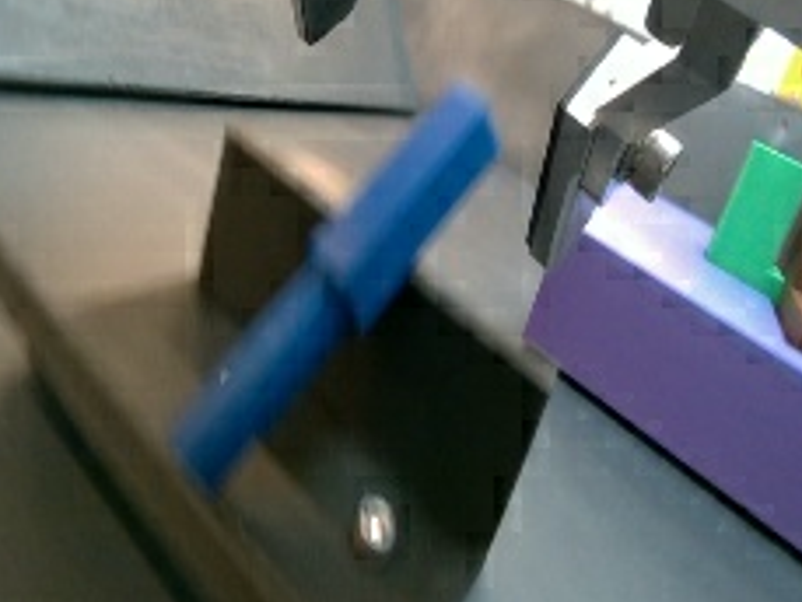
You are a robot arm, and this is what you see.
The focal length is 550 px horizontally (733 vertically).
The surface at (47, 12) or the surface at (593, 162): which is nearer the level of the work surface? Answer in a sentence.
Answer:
It's the surface at (47, 12).
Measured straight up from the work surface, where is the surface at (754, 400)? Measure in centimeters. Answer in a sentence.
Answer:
Its height is 3.7 cm.
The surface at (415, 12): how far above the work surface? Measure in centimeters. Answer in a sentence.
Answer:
It's 7.8 cm up.
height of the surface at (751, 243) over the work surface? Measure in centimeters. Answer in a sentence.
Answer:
It's 7.0 cm up.
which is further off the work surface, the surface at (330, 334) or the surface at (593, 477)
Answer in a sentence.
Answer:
The surface at (330, 334) is higher.
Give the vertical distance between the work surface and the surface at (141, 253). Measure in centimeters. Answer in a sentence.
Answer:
It's 0.0 cm up.
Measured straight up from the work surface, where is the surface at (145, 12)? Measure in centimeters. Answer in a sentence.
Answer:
It's 3.4 cm up.
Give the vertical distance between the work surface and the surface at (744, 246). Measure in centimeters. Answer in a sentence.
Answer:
It's 6.7 cm up.
